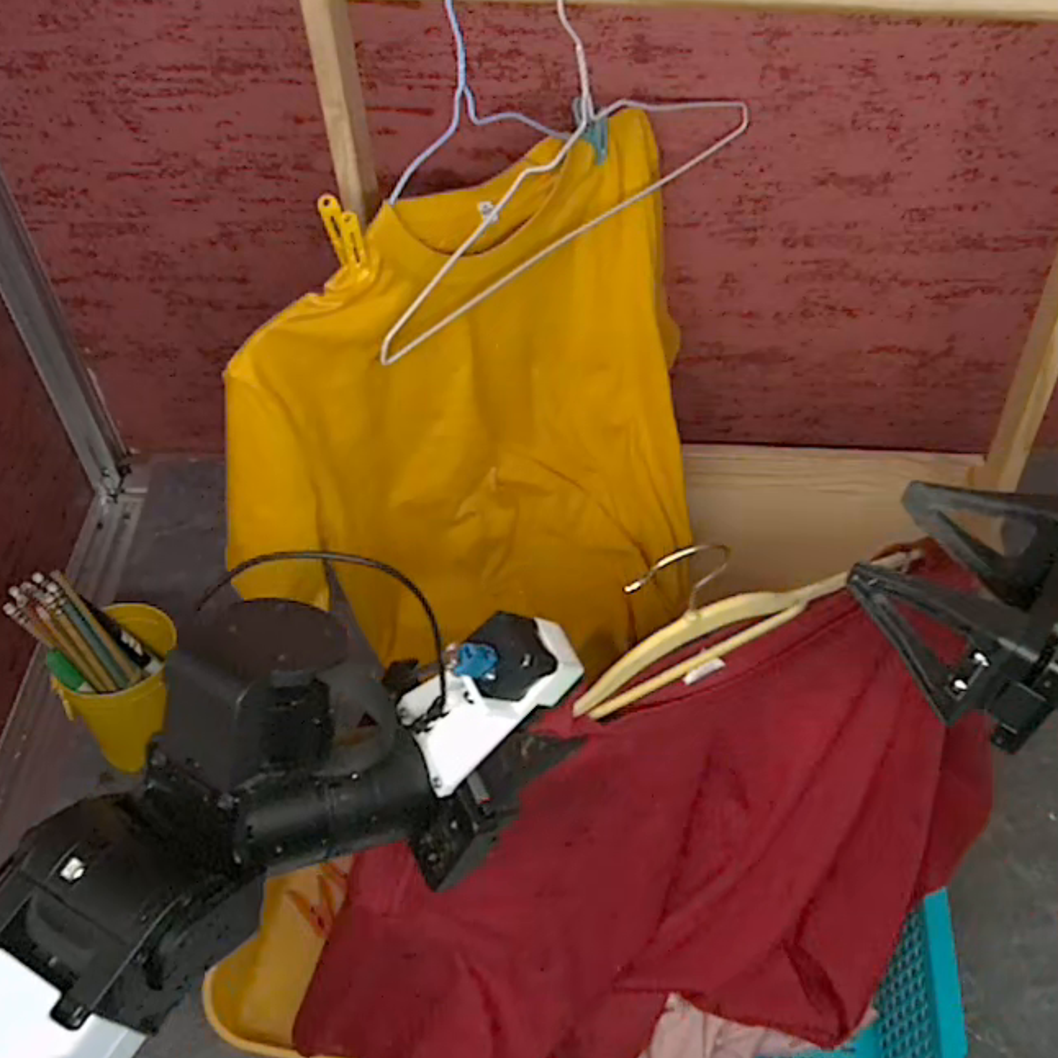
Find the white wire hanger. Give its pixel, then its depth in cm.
(637, 194), 91.7 cm
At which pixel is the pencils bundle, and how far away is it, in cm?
(56, 611), 89.5 cm
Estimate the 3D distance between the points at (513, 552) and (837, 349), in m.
0.375
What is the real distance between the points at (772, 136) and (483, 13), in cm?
24.6
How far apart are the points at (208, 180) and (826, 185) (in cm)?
52.7
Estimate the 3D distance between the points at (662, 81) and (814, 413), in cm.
39.3
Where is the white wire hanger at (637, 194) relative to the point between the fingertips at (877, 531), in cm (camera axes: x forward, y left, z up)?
37.0, 10.6, 27.5
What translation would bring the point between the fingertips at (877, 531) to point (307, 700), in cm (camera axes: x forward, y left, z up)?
-6.4, 24.6, -7.1
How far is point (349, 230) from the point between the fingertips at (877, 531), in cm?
38.6
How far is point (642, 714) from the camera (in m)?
0.648
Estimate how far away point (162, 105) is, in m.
0.962
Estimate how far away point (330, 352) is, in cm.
76.7
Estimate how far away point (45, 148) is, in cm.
99.2
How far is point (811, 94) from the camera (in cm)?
94.5
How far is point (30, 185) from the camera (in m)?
1.022
